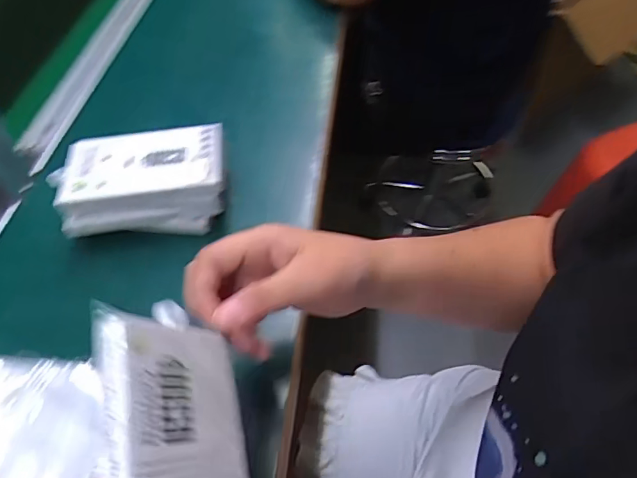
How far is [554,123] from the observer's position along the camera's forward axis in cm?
173.7

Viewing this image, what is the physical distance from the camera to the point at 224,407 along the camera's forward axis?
24.5cm

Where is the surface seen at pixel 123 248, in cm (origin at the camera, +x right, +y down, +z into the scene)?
(-18.1, 0.9, 44.1)

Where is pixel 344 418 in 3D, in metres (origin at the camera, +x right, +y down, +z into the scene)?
(0.025, 0.174, 0.462)

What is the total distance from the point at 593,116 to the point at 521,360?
1.849 meters

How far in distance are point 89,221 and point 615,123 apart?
192.3 cm

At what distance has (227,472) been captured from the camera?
229mm

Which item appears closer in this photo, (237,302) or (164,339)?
(164,339)

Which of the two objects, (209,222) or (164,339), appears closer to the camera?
(164,339)

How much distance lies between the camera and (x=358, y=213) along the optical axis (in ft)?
5.094

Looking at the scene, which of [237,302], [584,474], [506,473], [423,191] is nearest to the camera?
[584,474]

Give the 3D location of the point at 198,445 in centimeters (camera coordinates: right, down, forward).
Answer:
(-5.5, 9.5, 21.8)

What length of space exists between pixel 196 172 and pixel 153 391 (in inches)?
9.57

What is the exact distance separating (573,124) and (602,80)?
191 millimetres

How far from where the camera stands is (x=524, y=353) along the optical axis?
25.1 centimetres

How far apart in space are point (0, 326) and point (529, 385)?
40.4 centimetres

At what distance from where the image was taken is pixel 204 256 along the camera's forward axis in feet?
0.941

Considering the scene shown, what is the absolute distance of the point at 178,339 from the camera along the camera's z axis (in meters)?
0.232

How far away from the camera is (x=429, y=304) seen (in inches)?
13.48

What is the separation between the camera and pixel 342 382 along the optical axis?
1.648 feet

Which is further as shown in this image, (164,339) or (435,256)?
(435,256)

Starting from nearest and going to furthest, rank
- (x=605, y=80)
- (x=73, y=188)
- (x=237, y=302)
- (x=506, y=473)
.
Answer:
(x=506, y=473), (x=237, y=302), (x=73, y=188), (x=605, y=80)

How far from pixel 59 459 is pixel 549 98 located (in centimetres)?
186.6
